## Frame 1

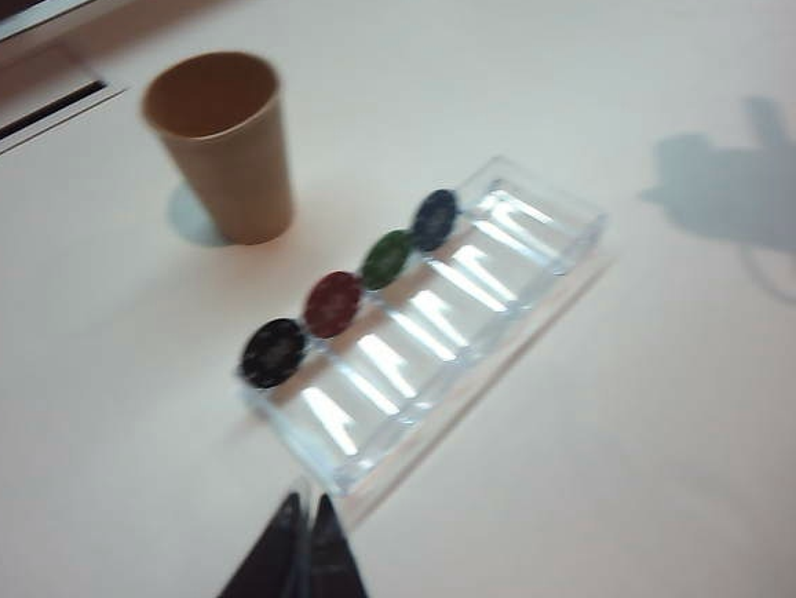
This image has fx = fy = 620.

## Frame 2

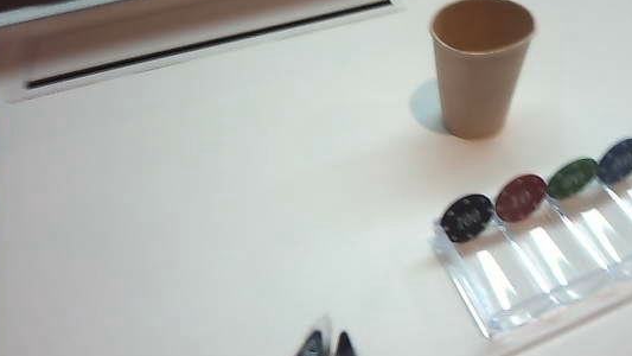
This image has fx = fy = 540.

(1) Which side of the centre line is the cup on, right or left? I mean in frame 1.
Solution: left
